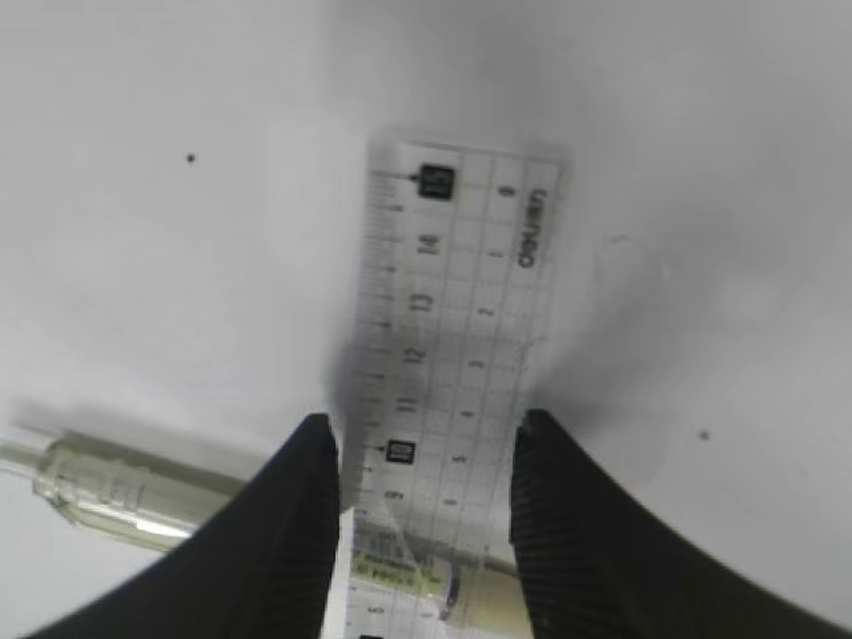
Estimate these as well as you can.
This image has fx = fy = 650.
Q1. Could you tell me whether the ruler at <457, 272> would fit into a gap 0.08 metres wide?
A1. Yep

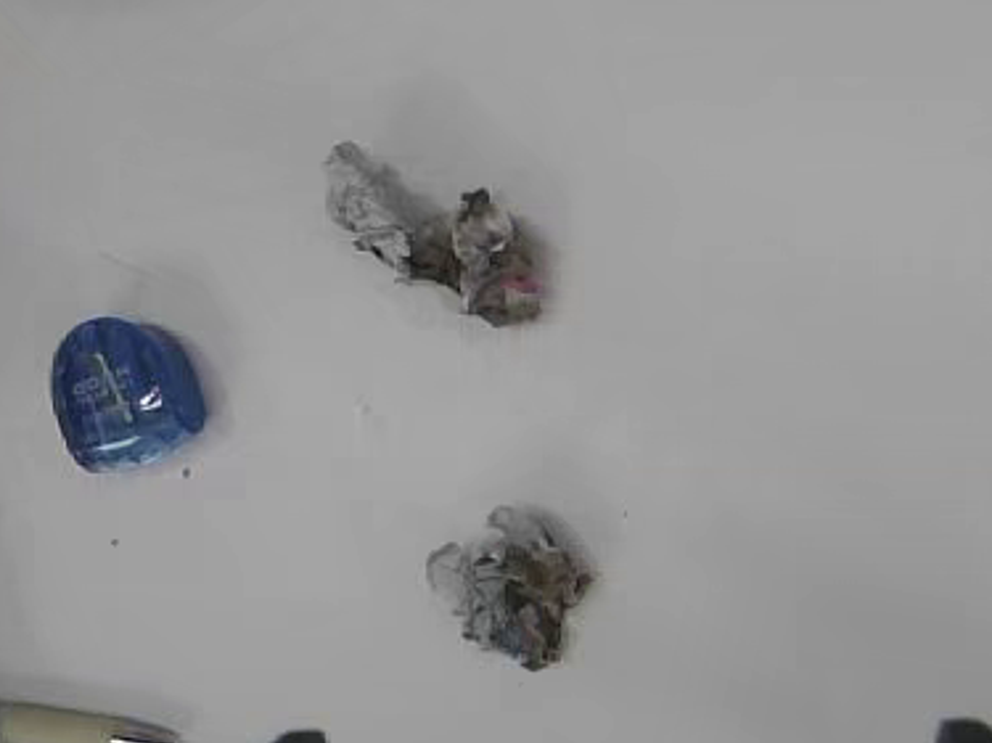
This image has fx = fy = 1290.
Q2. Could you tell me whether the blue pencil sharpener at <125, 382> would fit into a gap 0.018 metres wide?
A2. Nope

